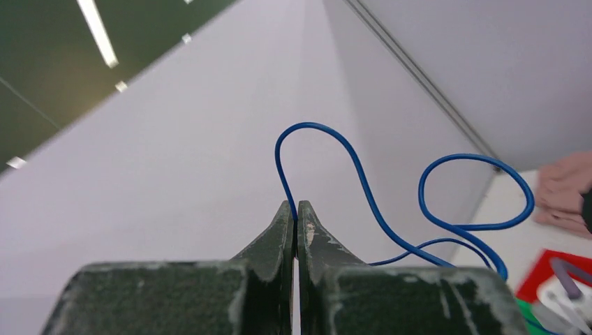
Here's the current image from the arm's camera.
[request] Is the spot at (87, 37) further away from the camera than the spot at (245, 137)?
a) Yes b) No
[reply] a
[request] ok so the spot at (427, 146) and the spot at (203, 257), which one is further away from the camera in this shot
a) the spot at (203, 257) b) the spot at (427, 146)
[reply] b
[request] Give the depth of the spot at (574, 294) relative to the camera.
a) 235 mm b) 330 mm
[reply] a
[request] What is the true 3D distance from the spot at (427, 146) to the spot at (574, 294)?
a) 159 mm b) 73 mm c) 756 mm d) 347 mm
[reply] c
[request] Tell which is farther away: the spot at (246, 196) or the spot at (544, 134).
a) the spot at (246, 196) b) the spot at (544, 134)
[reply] b
